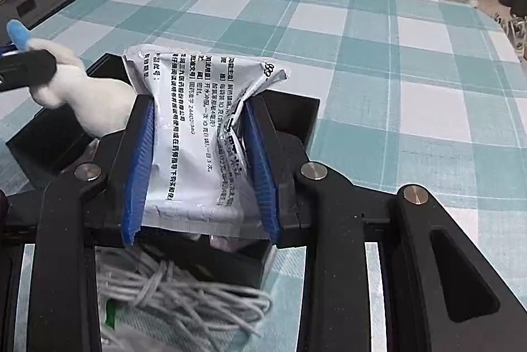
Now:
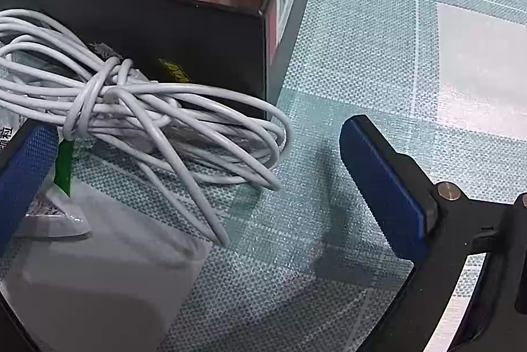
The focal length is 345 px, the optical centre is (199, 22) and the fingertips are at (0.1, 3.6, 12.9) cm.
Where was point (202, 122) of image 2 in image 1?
[218, 303]
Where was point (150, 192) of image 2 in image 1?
[175, 332]
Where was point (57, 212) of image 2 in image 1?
[109, 343]
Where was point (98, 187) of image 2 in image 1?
[136, 327]
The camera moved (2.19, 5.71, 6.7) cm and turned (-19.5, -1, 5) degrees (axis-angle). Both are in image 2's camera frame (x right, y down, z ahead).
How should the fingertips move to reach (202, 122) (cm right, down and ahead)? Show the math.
Same point in image 1: (218, 303)
Lens distortion: too large to triangulate
Depth ≈ 9.9 cm
Right of the camera = (x − centre x) × depth ÷ focal length = (202 − 199) × 9.9 ÷ 345 = 0.1 cm
Down from the camera = (y − centre y) × depth ÷ focal length = (122 − 22) × 9.9 ÷ 345 = 2.9 cm
From the fingertips = (right, down, depth) − fingertips = (0.1, 2.9, 9.9) − (0.1, 3.6, 12.9) = (0.0, -0.7, -3.0) cm
Would closing now pinch that exact spot? maybe
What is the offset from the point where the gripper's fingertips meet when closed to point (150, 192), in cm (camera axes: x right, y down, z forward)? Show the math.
Same point in image 1: (175, 332)
Lens distortion: too large to triangulate
Depth ≈ 12.7 cm
Right of the camera ≈ -2.0 cm
Down from the camera ≈ 6.9 cm
From the fingertips = (right, down, depth) − fingertips = (-2.0, 6.9, 12.7) − (0.1, 3.6, 12.9) = (-2.1, 3.3, -0.2) cm
Would closing now pinch that exact spot? no
